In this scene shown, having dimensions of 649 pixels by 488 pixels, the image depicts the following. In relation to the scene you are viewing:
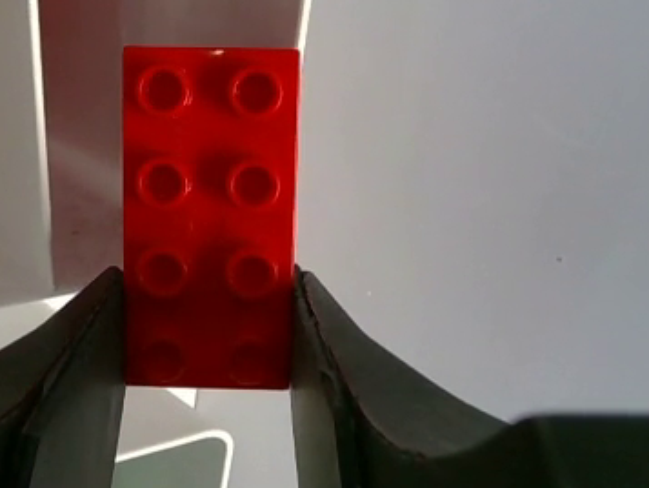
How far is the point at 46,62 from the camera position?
0.183 m

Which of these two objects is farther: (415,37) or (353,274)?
(353,274)

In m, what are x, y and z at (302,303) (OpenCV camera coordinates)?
(-0.004, 0.010, 0.124)

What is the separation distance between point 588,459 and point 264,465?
442mm

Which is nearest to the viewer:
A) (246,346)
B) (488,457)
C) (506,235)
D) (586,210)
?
(488,457)

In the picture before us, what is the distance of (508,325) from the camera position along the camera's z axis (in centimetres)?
32.2

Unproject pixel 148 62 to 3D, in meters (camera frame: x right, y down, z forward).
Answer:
(-0.032, -0.032, 0.124)

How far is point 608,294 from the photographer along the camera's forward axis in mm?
292

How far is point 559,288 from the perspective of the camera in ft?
0.992

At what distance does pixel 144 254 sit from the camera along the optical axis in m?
0.129

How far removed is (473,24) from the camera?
0.281 metres

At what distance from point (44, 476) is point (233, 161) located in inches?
2.57

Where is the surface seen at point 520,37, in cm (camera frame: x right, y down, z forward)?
(7.3, -7.8, 27.3)

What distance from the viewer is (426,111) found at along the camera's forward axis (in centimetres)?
30.6

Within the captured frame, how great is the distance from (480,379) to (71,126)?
0.228 meters

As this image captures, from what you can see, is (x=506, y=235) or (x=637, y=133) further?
(x=506, y=235)

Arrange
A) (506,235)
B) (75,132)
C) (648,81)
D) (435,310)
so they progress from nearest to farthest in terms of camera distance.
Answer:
1. (75,132)
2. (648,81)
3. (506,235)
4. (435,310)

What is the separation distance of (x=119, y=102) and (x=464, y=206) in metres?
0.179

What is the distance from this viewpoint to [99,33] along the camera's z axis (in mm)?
168

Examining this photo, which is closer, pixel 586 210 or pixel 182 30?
pixel 182 30

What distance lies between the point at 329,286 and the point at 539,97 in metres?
0.144

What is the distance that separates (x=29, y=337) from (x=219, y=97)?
0.053 meters

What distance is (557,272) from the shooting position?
0.300 m
